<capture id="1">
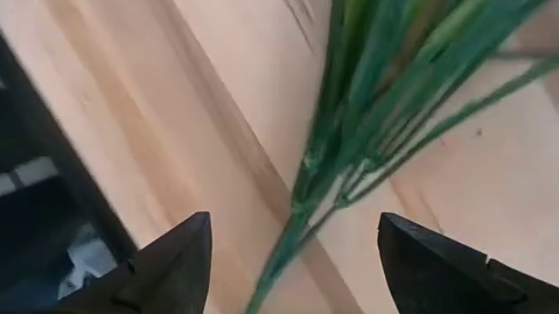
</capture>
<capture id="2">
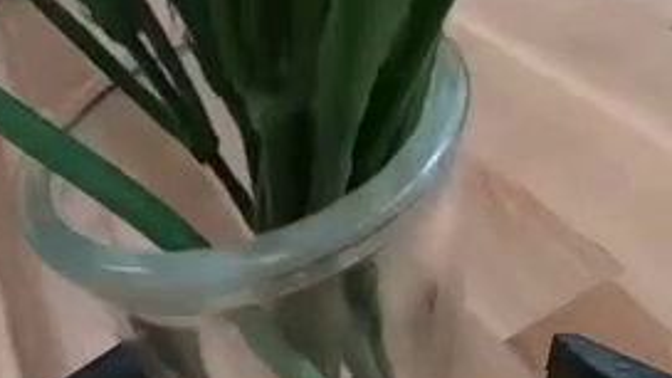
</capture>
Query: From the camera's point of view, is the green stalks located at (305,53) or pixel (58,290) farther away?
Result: pixel (58,290)
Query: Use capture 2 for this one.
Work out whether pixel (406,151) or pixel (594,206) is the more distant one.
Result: pixel (594,206)
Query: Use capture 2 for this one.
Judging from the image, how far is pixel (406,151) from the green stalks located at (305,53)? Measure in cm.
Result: 1.6
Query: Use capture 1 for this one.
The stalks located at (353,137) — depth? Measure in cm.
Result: 13.1
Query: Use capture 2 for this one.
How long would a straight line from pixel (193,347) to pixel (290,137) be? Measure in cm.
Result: 2.6
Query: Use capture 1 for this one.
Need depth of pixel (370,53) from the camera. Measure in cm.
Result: 12.0
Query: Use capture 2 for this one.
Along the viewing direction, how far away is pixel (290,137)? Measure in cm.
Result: 8.3
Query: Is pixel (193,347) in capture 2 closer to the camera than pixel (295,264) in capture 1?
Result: yep
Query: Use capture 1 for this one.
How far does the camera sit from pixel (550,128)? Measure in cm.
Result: 11.0
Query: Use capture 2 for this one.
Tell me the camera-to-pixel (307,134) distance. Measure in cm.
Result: 8.3
